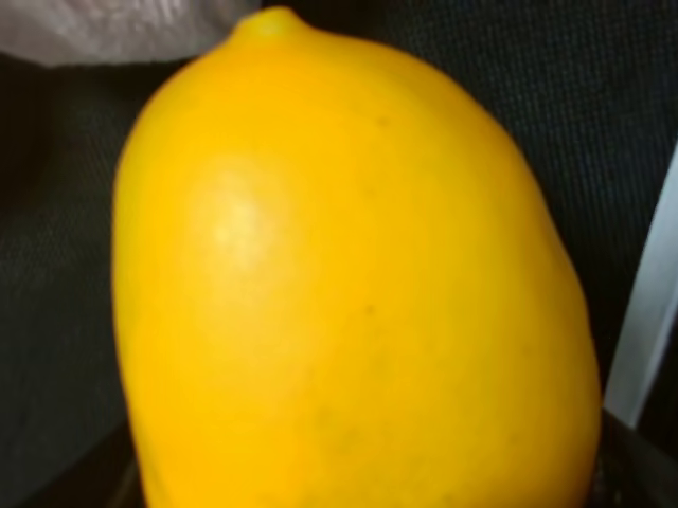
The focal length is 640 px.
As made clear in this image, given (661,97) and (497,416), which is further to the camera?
(661,97)

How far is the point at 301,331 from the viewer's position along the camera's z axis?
0.234ft

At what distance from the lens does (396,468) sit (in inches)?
2.90

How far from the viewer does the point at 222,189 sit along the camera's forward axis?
0.241 ft

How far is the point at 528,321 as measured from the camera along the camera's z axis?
0.078 metres

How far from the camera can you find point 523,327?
77mm

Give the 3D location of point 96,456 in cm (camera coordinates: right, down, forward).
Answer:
(-3.8, 3.2, 10.2)

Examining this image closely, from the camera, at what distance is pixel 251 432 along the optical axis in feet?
0.237

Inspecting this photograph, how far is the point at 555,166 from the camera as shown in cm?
15.9

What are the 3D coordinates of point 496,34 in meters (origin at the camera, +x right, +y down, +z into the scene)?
(0.036, -0.052, 0.152)

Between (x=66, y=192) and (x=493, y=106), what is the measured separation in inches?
4.45

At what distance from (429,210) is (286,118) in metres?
0.020

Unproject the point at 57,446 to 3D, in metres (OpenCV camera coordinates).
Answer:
(-0.086, 0.058, 0.198)

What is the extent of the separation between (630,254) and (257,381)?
124 millimetres

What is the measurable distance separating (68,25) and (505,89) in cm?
9.6

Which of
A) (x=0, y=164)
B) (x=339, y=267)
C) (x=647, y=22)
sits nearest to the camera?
(x=339, y=267)

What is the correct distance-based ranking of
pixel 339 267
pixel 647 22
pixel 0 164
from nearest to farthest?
pixel 339 267
pixel 647 22
pixel 0 164

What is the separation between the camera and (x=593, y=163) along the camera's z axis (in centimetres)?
15.8

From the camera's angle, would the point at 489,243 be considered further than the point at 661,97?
No

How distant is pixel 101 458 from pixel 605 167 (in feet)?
0.420

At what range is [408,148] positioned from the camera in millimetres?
75

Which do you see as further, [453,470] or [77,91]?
[77,91]
